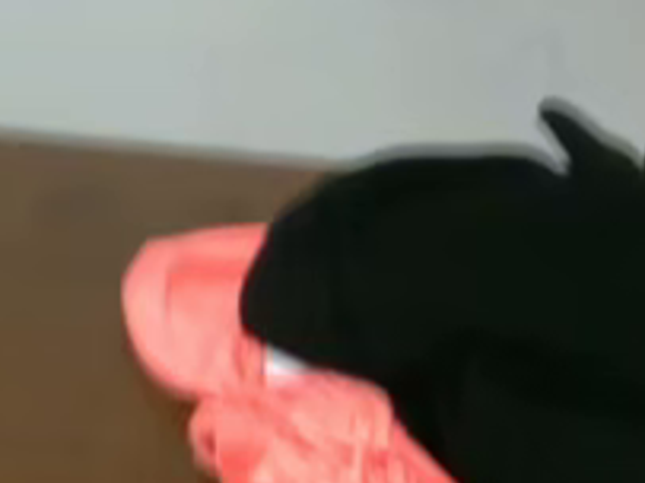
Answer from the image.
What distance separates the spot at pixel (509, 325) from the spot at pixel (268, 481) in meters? 0.099
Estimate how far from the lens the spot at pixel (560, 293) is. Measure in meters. 0.374
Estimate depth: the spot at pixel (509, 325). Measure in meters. 0.365
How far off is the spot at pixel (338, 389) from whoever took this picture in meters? 0.375
